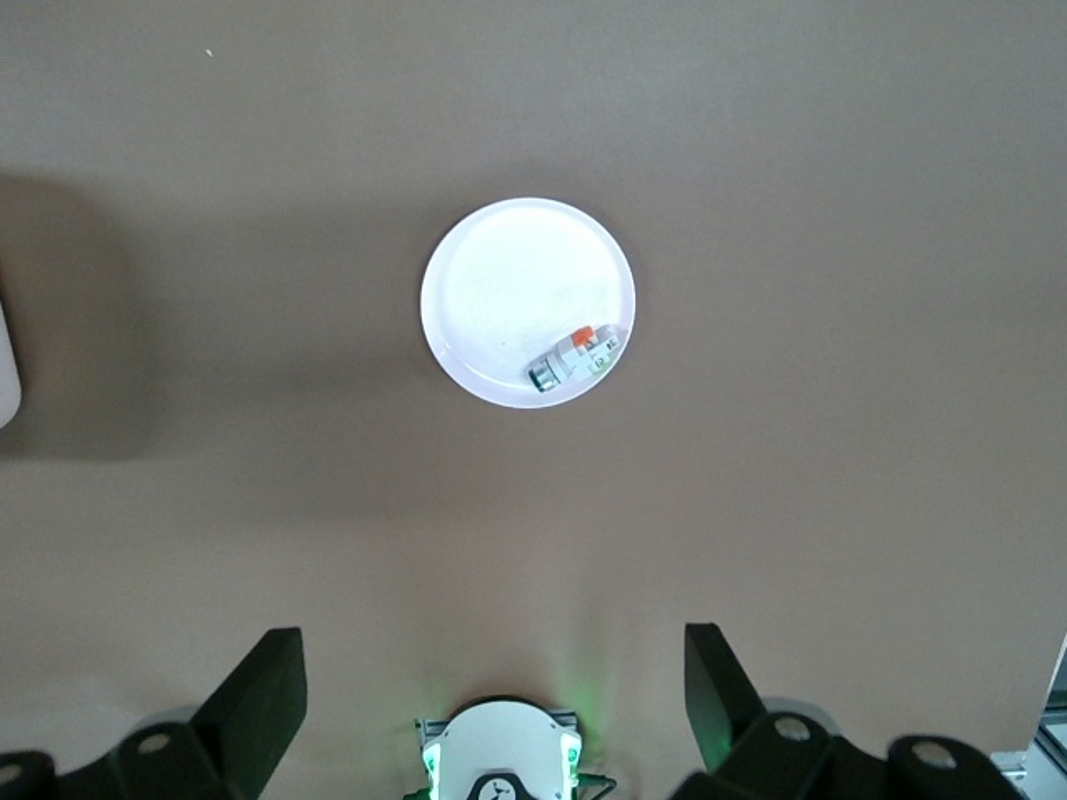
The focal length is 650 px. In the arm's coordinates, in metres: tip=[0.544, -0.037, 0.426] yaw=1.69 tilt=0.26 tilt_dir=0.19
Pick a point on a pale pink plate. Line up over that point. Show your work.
Pale pink plate: at (499, 300)
Going straight down, the gripper lands at: (509, 289)
Offset right in the image ≈ -0.010 m
Offset up in the image ≈ -0.010 m
Image right, in the arm's axes = (cos(yaw), sin(yaw)) = (cos(1.69), sin(1.69)) = (-0.119, 0.993)
Image up, in the arm's axes = (-sin(yaw), cos(yaw)) = (-0.993, -0.119)
Move = offset right · image right + offset up · image up = -0.010 · (-0.119, 0.993) + (-0.010) · (-0.993, -0.119) = (0.011, -0.009) m
Target = tip + move = (0.544, -0.037) + (0.011, -0.009) = (0.555, -0.046) m
Length of the move = √(0.011² + (-0.009)²) = 0.014 m
Lined up before the move (within 0.02 m)? 0.014 < 0.02, so yes
